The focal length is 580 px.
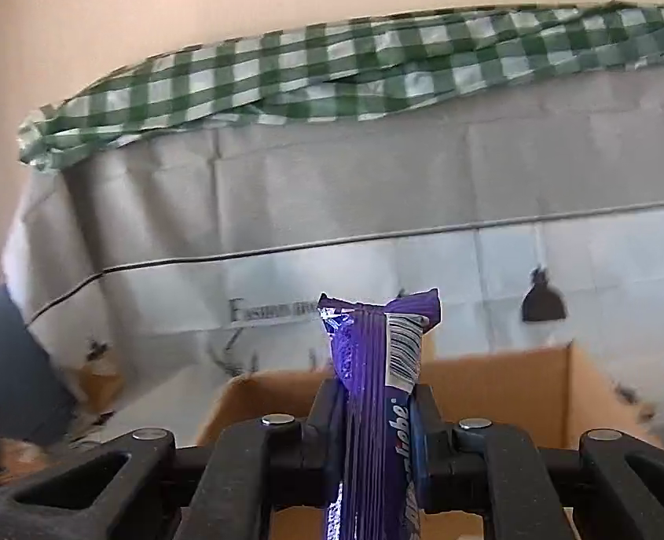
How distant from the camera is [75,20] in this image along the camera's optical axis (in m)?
0.903

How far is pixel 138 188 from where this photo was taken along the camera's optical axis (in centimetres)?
74.6

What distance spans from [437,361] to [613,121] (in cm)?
42.7

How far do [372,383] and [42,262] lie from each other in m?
0.685

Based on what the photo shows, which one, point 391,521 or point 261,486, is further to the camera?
point 391,521

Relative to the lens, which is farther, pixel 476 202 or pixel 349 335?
pixel 476 202

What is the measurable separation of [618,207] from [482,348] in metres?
0.242

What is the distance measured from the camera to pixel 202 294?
2.398 feet

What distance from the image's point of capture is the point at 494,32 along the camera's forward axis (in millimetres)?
687

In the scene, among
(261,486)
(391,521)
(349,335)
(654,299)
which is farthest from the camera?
(654,299)

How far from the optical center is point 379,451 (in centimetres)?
11.8

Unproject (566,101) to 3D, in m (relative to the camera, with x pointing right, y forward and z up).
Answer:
(0.291, 0.672, 0.210)

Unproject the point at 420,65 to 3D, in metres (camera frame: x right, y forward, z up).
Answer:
(0.107, 0.693, 0.253)

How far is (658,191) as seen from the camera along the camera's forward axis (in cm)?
64.6

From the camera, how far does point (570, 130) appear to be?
0.672 meters

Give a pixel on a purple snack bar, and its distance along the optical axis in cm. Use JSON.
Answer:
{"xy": [375, 424], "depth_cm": 12.1}

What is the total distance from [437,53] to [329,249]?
0.279 meters

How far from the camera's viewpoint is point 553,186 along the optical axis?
67.5cm
